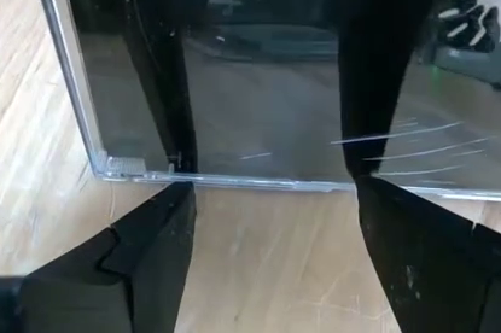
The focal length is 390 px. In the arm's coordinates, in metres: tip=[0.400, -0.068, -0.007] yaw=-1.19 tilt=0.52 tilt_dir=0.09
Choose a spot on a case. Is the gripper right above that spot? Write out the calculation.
Case: pixel (289, 31)
Where the gripper would land: (273, 187)
Error right in the image ≈ -0.009 m (measured parallel to the ground, though from here the point appears right of the landing spot)
Error up in the image ≈ 0.027 m
Image right, in the arm's axes = (cos(yaw), sin(yaw)) = (cos(-1.19), sin(-1.19)) = (0.372, -0.928)
Image up, in the arm's axes = (-sin(yaw), cos(yaw)) = (0.928, 0.372)
Move = error right × image right + error up × image up = -0.009 × (0.372, -0.928) + 0.027 × (0.928, 0.372) = (0.022, 0.018) m
Goal = tip + move = (0.400, -0.068) + (0.022, 0.018) = (0.422, -0.050) m
Length of the move = √(0.022² + 0.018²) = 0.028 m
Lined up (within 0.02 m)? 0.028 ≥ 0.02, so no
